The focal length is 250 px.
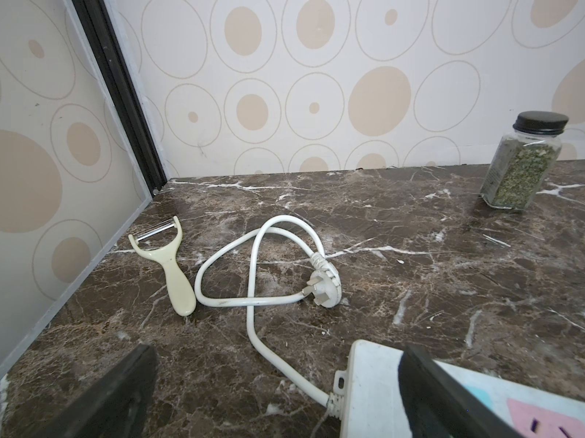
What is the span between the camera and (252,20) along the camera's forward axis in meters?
0.371

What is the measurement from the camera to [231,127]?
1.491 ft

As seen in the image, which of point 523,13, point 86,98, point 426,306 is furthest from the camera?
point 523,13

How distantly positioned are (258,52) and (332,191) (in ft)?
0.795

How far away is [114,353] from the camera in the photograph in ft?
0.666

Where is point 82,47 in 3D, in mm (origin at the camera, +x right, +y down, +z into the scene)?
(-315, -240, 346)

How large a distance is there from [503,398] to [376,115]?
0.404m

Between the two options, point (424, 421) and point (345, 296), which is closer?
point (424, 421)

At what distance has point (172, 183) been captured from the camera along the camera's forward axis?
44.5 centimetres

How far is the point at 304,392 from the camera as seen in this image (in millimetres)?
179

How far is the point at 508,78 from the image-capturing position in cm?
42.2

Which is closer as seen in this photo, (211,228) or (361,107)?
(211,228)

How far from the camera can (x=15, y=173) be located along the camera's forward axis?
0.833 ft

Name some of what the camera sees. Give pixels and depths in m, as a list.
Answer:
- peeler [172, 265]: 0.272 m
- spice jar [518, 167]: 0.310 m

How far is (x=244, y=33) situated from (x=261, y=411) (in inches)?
17.83

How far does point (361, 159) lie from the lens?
48.9cm

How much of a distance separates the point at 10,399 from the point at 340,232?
334 mm

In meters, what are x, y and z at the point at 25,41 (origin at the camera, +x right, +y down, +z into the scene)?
(-0.315, -0.196, 0.269)
